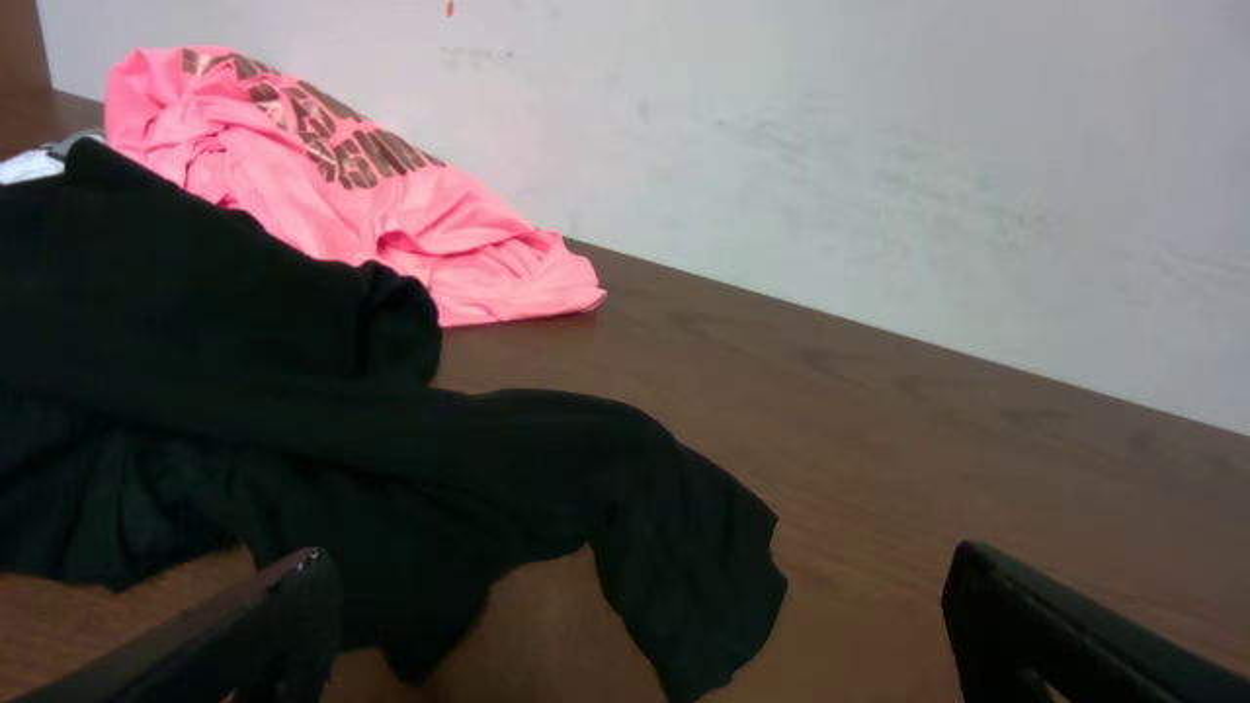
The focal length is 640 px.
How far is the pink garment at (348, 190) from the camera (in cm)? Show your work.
Real size ≈ 39.7 cm
Opposite edges: (117, 66), (574, 312)
Size in pixels = √((574 − 117)² + (312 − 66)²) = 519 px
Distance from the camera = focal length × real size / size in pixels = 640 × 39.7 / 519 = 49.0 cm
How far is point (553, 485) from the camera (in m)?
0.288
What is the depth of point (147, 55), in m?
0.489
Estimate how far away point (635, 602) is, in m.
0.283
